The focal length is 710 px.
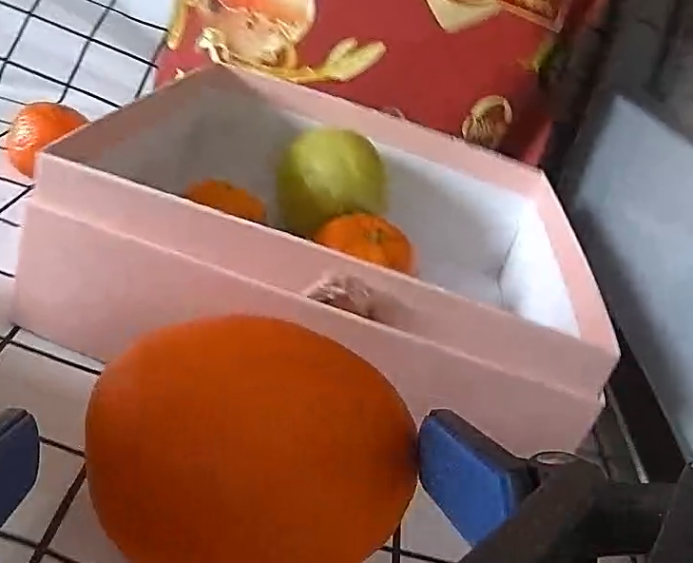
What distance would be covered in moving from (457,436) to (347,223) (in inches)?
7.63

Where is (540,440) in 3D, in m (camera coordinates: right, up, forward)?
(0.064, -0.051, 0.221)

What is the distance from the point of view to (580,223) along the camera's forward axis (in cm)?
39.7

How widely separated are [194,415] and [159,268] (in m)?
0.104

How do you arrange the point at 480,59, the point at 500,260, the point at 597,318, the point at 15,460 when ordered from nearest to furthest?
the point at 15,460 → the point at 597,318 → the point at 480,59 → the point at 500,260

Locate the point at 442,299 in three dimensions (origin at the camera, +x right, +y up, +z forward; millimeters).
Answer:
(28, -5, 208)

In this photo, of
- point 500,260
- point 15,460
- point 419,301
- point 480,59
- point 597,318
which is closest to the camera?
point 15,460

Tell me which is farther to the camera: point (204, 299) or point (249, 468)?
point (204, 299)

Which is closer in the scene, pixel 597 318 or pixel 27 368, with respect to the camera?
pixel 27 368

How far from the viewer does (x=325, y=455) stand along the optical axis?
4.60 inches

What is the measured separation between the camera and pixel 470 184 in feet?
1.260

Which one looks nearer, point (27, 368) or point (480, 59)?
point (27, 368)

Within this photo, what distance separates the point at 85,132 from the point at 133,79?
0.812 ft

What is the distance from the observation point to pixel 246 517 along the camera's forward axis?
116 mm

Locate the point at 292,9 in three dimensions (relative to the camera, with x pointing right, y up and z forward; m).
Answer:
(-0.027, 0.151, 0.375)

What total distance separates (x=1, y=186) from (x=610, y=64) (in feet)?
1.172

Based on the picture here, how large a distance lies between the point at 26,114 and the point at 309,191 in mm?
148

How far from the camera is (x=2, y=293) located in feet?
0.805

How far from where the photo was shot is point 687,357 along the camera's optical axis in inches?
9.68

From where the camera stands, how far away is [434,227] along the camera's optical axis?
0.393 metres

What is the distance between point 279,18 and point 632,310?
0.243 metres

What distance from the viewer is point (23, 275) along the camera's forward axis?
8.70 inches

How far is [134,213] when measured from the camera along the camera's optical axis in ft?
0.681
